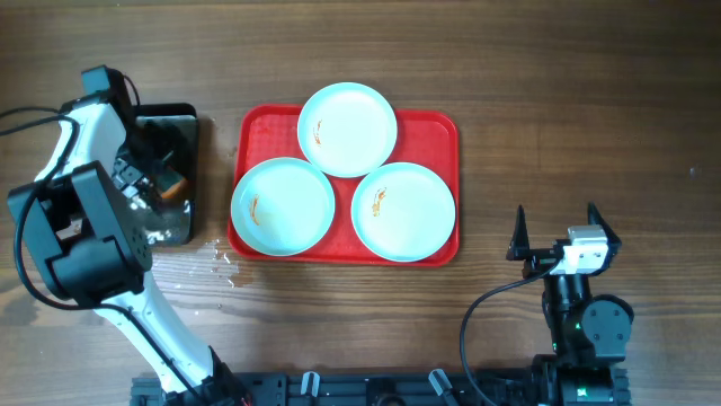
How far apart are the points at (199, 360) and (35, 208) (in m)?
0.28
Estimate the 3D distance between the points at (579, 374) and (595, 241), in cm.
19.6
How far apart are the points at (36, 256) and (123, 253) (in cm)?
8.0
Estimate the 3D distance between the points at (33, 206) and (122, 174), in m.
0.36
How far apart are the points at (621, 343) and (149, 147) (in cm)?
71.2
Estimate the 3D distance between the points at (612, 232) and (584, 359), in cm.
18.4
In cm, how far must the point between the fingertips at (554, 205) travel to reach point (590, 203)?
4.8
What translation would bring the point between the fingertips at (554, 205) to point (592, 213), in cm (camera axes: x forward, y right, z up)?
-1.7, 4.6, -1.1
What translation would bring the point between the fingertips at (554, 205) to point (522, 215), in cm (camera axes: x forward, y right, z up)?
-1.6, -5.2, -1.4
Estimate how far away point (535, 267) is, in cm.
68.8
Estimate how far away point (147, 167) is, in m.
0.84
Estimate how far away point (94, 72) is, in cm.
75.0
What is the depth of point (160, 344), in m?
0.60
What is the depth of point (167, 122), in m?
0.89
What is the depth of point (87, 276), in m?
0.51
